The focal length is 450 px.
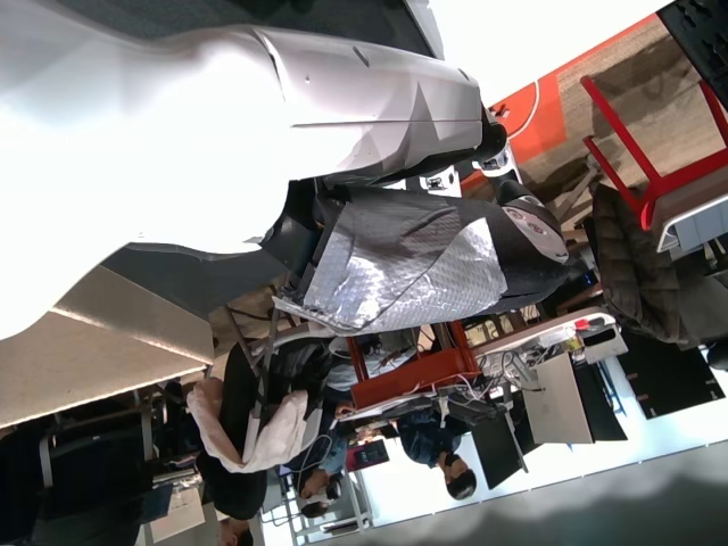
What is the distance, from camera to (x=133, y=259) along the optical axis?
40.5cm

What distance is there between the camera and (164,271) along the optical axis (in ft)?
1.440

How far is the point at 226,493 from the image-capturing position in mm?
1484

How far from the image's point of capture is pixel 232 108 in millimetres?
97

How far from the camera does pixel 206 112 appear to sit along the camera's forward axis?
0.093 meters

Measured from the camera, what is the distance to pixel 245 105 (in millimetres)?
99
